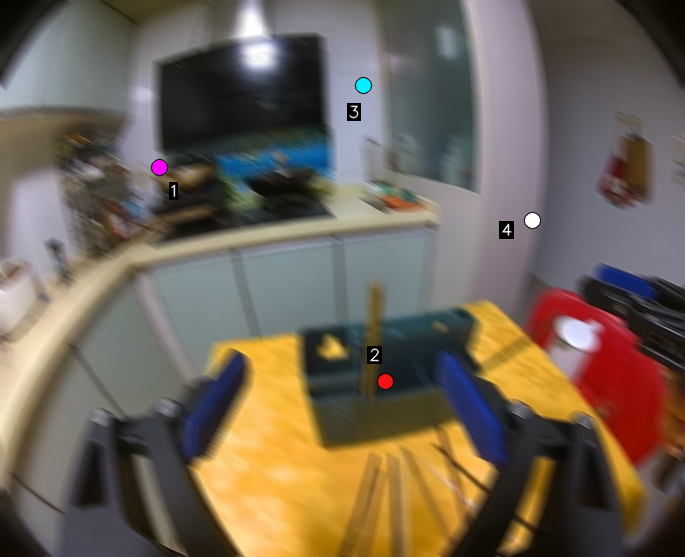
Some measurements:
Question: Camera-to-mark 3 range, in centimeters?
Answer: 113.7 centimetres

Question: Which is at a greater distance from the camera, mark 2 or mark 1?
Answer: Mark 1

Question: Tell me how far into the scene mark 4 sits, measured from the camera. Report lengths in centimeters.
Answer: 75.9 centimetres

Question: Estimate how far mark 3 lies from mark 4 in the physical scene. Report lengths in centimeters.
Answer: 109.3 centimetres

